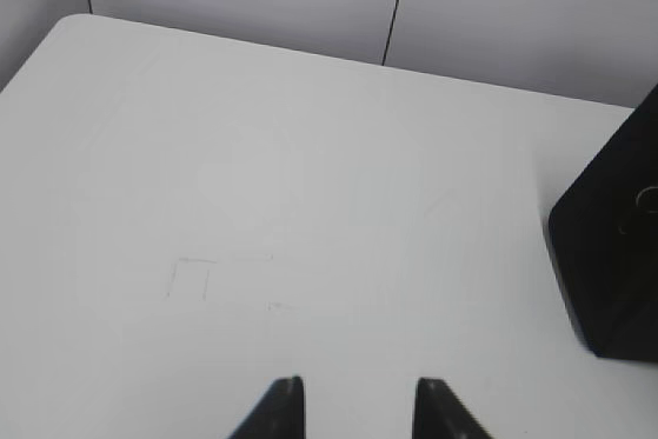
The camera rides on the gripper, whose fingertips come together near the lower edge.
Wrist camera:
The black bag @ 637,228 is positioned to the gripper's right.
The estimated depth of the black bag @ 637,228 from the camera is 38 cm.
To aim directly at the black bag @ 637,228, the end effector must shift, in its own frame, down.
